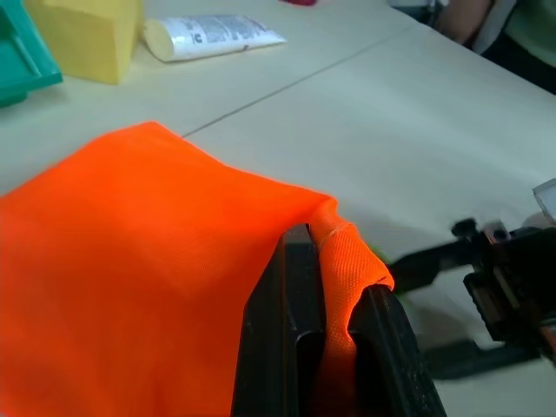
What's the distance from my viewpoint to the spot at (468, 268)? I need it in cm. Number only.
22.3
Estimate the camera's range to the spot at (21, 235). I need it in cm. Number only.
14.2
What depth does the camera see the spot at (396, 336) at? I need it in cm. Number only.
5.8
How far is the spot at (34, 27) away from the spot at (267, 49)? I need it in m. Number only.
0.223
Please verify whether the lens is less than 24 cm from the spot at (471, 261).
Yes
